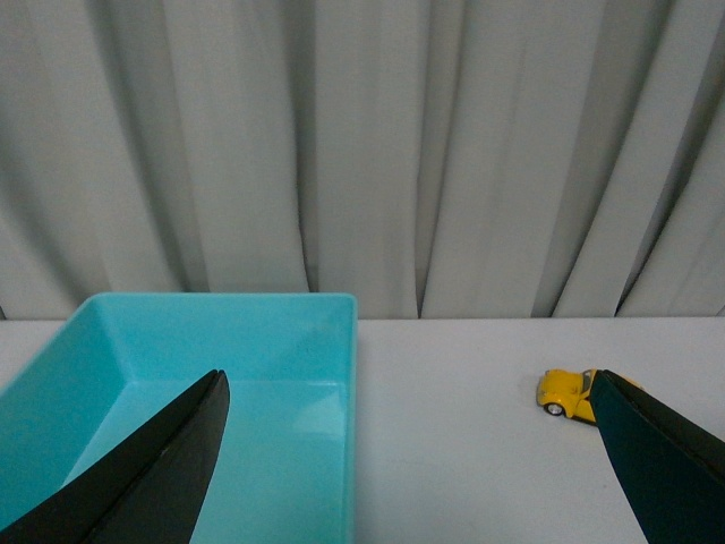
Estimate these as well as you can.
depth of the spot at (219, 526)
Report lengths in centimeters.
33
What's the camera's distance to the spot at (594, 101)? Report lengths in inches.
17
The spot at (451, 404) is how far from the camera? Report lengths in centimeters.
44
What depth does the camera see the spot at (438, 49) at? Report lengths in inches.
16
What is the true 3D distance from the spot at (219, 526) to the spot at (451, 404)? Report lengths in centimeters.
23
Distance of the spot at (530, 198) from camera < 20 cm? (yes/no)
no
